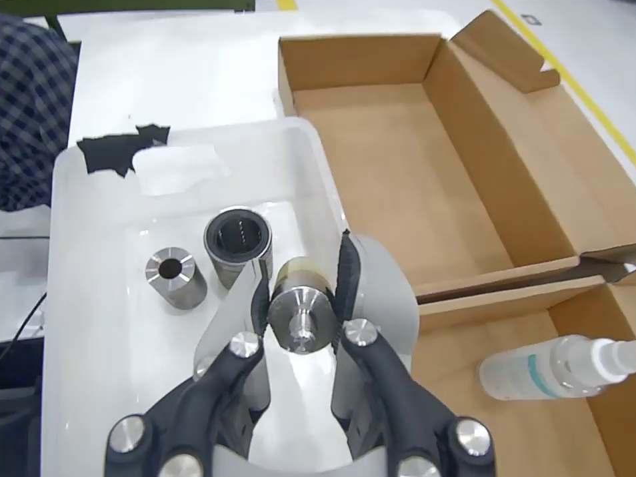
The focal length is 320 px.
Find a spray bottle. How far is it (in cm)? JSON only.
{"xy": [559, 366], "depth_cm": 19.5}
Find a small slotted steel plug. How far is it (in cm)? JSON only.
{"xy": [175, 275], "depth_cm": 26.1}
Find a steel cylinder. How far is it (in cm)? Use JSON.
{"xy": [299, 313], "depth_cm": 10.8}
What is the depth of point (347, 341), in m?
0.088
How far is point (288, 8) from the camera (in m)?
1.556
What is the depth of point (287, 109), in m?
0.359
